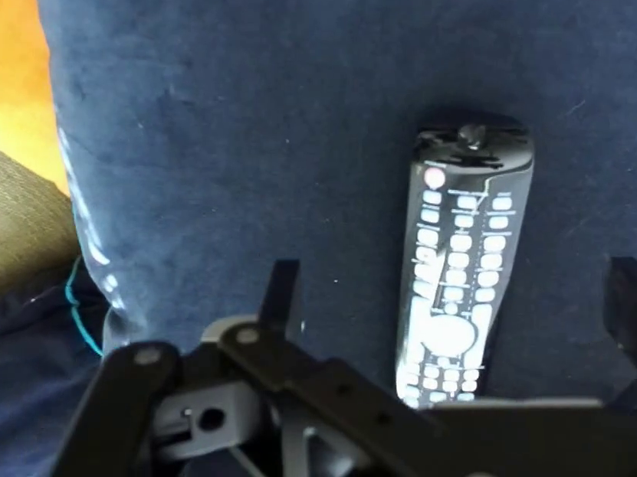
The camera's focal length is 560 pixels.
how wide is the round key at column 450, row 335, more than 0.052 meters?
No.
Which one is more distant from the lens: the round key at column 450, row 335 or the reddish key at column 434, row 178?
round key
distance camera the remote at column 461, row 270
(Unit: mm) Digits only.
248
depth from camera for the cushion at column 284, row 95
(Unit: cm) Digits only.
24.6
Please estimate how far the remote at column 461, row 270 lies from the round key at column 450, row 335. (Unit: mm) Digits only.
40
